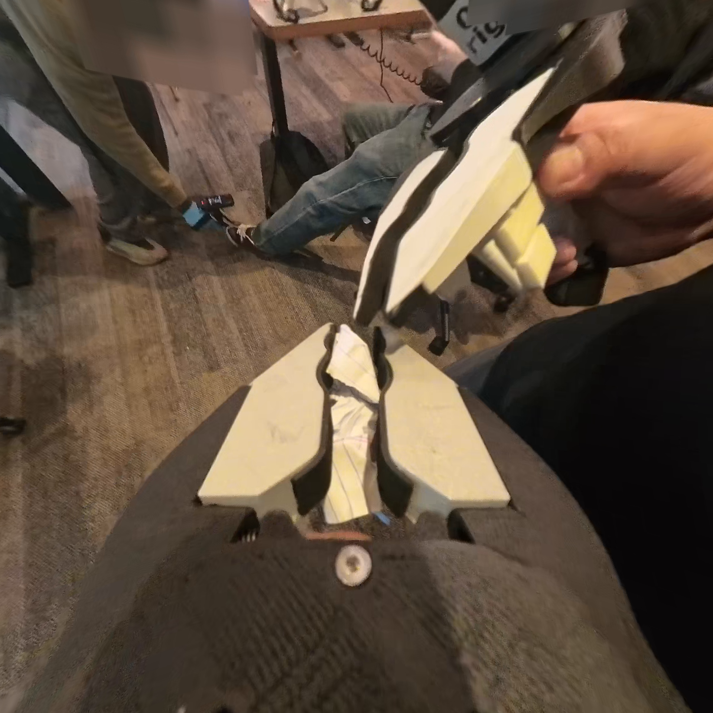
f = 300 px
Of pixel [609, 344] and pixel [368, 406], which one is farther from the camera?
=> pixel [609, 344]
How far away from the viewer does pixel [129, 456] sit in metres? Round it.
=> 0.98
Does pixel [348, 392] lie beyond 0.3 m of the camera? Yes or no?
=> No
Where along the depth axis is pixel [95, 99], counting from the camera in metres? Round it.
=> 0.77
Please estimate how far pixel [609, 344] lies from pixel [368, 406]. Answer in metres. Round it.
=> 0.19
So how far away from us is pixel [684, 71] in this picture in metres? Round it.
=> 0.47
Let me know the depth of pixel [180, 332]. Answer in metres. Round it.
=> 1.21
